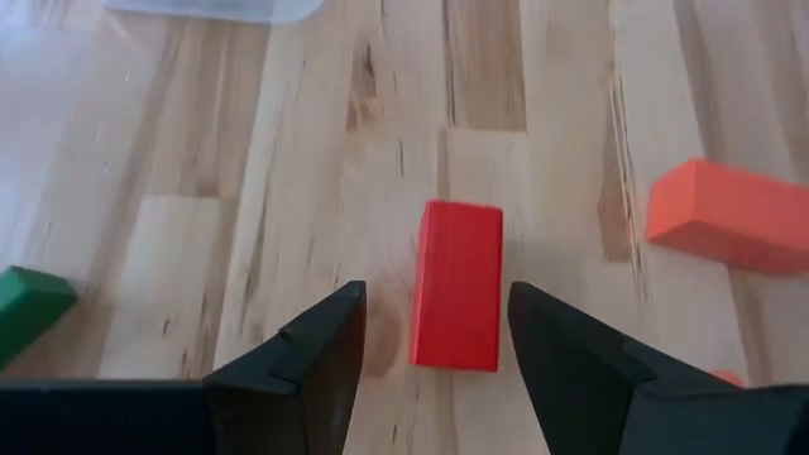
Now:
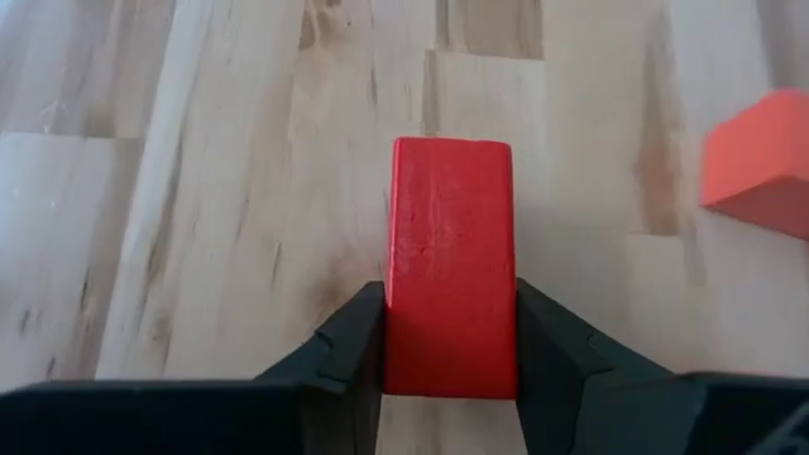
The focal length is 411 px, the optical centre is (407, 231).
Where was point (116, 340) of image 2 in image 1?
[226, 342]
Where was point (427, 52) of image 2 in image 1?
[440, 130]
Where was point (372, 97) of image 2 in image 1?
[400, 165]
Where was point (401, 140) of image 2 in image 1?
[430, 204]
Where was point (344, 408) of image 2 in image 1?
on the gripper
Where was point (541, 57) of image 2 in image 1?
[524, 129]
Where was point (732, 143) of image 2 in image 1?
[666, 194]
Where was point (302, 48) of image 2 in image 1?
[349, 130]
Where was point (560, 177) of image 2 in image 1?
[540, 220]
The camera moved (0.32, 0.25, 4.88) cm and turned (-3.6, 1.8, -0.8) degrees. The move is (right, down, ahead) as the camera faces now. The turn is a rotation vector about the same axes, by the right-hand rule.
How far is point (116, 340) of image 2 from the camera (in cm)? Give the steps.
Same point in image 1: (226, 342)
Lens distortion: small
With the camera's turn undone = (226, 342) rotated by (3.6, -1.8, 0.8) degrees = (212, 313)
Disparity in x = 212 − 116 = 96 px
Pixels from centre = 212 − 407 = -195 px
Depth = (focal length × move right − pixels from centre × move ahead) ÷ disparity = (411 × 0.32 − (-195) × 4.88) ÷ 96 = (131.52 − (-951.6)) ÷ 96 = 1083.12 ÷ 96 = 11.3 cm
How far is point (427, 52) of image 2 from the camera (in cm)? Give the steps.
Same point in image 1: (440, 130)
Lens distortion: small
With the camera's turn undone = (440, 130) rotated by (3.6, -1.8, 0.8) degrees = (429, 103)
Disparity in y = 103 − 52 = 51 px
Pixels from centre = 103 − 231 = -128 px
Depth = (focal length × move down − pixels from centre × move ahead) ÷ disparity = (411 × 0.25 − (-128) × 4.88) ÷ 51 = (102.75 − (-624.64)) ÷ 51 = 727.39 ÷ 51 = 14.3 cm
